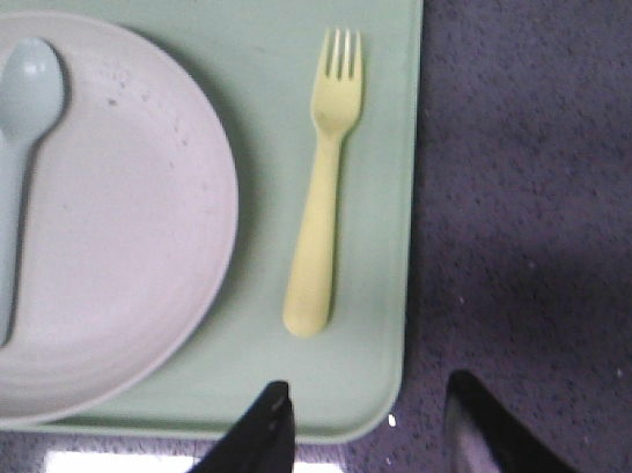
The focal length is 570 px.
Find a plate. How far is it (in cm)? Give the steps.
Position in the image: (132, 207)
Edges: (118, 27), (118, 392)
Apparent size = 392 − 27 = 365 px
Real size ≈ 17.0 cm
Depth = focal length × real size / apparent size = 570 × 17.0 / 365 = 26.5 cm
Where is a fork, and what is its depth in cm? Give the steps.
Position in the image: (338, 81)
Edges: (303, 335), (346, 31)
Apparent size = √((346 − 303)² + (335 − 31)²) = 307 px
Real size ≈ 15.9 cm
Depth = focal length × real size / apparent size = 570 × 15.9 / 307 = 29.5 cm
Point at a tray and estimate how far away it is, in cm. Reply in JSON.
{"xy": [250, 54], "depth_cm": 29.8}
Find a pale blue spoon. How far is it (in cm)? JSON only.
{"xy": [31, 83], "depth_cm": 28.2}
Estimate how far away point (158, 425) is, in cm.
27.1
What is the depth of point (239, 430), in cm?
9.1
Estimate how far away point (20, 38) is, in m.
0.282
